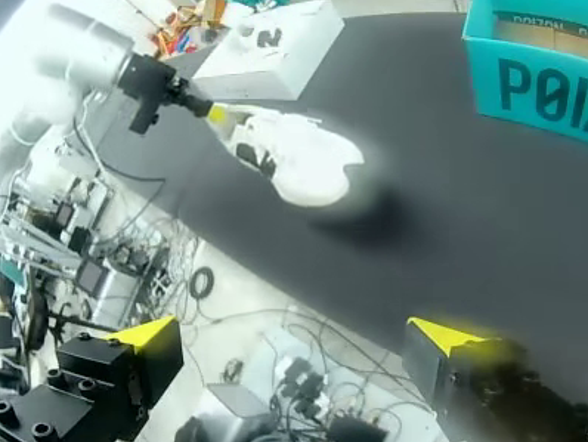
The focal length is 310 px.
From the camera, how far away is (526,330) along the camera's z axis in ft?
0.96

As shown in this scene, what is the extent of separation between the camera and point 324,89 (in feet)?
2.15

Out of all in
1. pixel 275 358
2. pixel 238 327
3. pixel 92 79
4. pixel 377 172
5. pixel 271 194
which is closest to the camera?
pixel 92 79

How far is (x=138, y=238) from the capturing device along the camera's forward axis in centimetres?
218.9

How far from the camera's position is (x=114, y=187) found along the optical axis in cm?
306.6

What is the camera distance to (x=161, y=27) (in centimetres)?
402.1

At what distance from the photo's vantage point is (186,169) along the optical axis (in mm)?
831

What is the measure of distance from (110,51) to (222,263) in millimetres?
1456

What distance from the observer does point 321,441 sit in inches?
36.27

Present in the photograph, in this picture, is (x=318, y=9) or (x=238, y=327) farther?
(x=238, y=327)

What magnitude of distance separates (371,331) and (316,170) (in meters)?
0.23

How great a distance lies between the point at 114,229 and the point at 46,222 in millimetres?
1438

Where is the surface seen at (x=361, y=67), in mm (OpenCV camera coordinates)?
(149, -340, 622)

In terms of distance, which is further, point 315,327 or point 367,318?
point 315,327

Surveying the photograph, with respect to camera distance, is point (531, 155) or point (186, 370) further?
point (186, 370)

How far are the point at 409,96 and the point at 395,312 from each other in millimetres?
386

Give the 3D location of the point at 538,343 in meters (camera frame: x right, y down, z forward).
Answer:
(0.304, 0.157, 0.278)

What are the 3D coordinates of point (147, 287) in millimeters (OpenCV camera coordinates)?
(-1014, 464, 1958)

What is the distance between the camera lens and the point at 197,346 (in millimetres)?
1577

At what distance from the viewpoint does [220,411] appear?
0.96 m

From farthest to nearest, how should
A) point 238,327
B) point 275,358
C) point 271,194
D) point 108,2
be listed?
point 108,2 > point 238,327 > point 275,358 > point 271,194

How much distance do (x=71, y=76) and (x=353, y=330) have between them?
0.56 meters

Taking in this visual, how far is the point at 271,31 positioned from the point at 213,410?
126.9 centimetres
